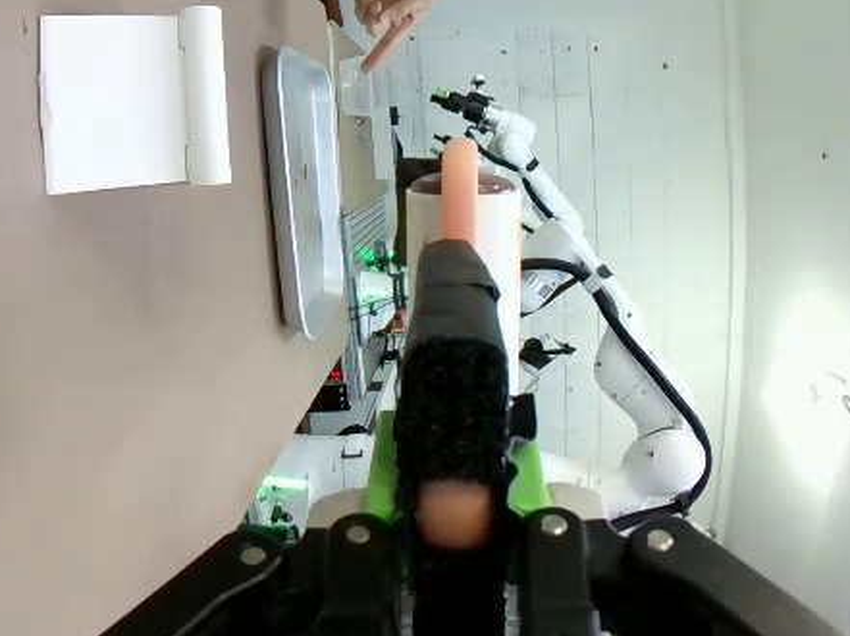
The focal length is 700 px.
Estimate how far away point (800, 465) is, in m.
2.869
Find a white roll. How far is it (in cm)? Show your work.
Position in the image: (201, 45)
Edges: (198, 6), (210, 183)
Apparent size = √((210 − 198)² + (183 − 6)²) = 177 px
True size ≈ 10.6 cm
Depth = focal length × true size / apparent size = 700 × 10.6 / 177 = 41.9 cm
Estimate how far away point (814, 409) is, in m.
2.787
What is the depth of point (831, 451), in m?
2.587
